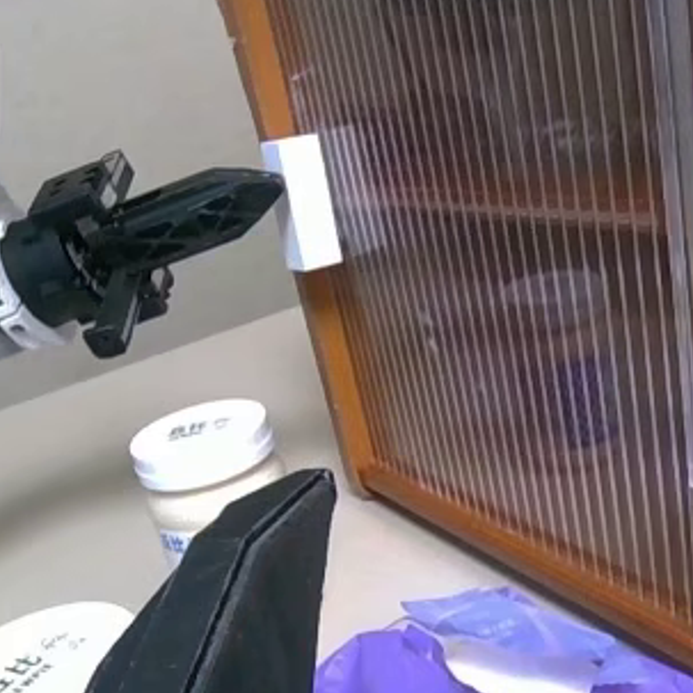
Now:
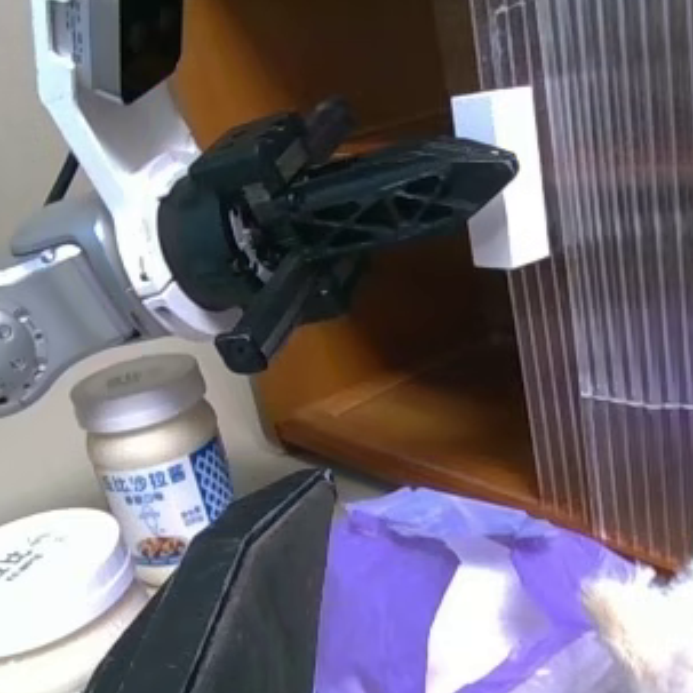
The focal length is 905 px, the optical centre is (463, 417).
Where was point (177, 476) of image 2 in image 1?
hidden
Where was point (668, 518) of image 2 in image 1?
out of view
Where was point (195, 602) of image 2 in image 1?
on the gripper
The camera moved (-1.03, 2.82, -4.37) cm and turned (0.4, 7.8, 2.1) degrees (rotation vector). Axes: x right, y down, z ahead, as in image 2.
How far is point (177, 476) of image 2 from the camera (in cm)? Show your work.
Same point in image 1: hidden, so can't triangulate
Depth ≈ 36.7 cm
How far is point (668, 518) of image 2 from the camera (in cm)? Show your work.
Same point in image 1: out of view, so can't triangulate
Depth ≈ 30.7 cm
